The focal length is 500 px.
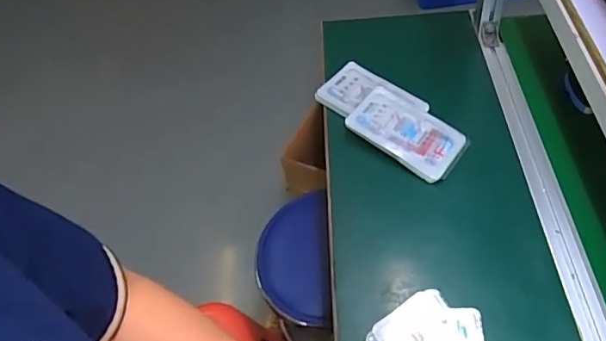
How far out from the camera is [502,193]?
2.339 ft

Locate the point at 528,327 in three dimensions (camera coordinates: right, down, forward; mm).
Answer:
(281, 197, 594)

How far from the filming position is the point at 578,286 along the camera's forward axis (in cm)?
61.5

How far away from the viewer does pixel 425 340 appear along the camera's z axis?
0.597m

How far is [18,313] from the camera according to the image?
266 millimetres

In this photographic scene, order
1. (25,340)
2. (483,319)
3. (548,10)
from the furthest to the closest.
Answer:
1. (548,10)
2. (483,319)
3. (25,340)

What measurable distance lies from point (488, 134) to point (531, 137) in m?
0.073

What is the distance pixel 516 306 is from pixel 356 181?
287mm

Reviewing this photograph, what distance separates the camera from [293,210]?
1.111 meters

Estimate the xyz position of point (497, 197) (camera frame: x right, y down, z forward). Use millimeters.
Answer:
(293, 42, 711)

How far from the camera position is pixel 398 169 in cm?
74.4

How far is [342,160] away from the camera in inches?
30.45

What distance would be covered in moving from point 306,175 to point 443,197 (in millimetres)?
612

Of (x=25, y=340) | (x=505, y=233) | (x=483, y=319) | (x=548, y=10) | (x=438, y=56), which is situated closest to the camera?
(x=25, y=340)

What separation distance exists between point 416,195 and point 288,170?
2.078 ft

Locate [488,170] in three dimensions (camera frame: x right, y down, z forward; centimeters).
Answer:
(29.1, 0.0, 74.2)

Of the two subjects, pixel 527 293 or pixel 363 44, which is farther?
pixel 363 44

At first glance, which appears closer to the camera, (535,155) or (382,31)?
(535,155)

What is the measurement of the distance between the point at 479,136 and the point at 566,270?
0.258 metres

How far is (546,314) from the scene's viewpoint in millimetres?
601

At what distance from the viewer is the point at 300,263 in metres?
1.041

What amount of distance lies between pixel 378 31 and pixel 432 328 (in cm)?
55.8

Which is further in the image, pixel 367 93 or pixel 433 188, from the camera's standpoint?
pixel 367 93
